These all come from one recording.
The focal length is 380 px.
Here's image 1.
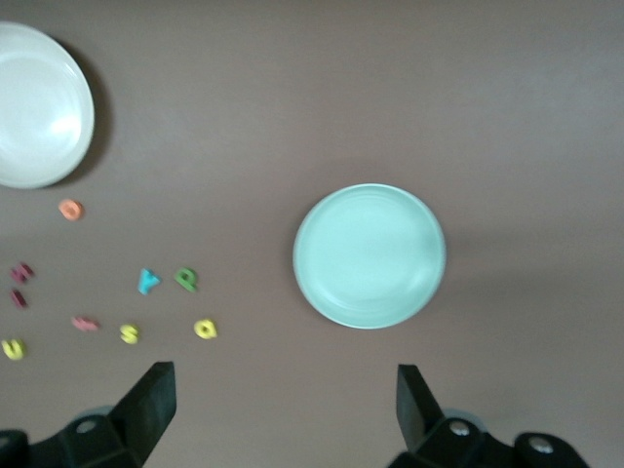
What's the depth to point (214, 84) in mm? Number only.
495

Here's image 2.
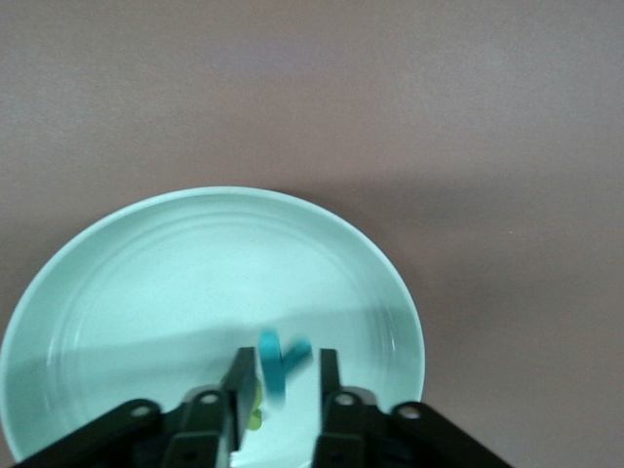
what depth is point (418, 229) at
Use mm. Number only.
208

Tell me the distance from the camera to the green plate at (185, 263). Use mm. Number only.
187

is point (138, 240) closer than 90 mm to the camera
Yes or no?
No.

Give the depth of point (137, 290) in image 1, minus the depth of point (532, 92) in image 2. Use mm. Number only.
340

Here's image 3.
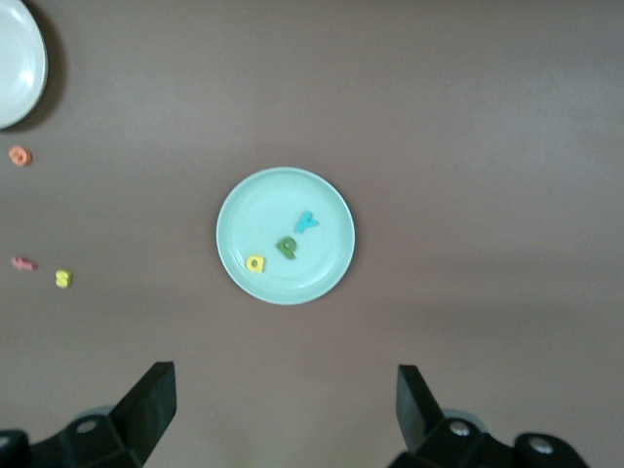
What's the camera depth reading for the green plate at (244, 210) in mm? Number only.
554

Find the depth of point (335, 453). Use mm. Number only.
626

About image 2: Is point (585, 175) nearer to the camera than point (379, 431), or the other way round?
point (379, 431)

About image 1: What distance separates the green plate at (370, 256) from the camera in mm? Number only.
525

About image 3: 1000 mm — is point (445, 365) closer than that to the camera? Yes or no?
Yes.

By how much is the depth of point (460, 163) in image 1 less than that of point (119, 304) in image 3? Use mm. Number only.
94

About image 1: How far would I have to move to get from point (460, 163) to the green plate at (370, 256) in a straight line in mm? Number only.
175

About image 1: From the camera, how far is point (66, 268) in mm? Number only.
539

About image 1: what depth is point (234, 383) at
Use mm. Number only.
564

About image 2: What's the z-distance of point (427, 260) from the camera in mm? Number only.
213

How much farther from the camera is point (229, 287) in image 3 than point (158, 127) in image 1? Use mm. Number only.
79

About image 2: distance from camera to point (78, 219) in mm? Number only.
180

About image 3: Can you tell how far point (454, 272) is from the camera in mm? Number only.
560

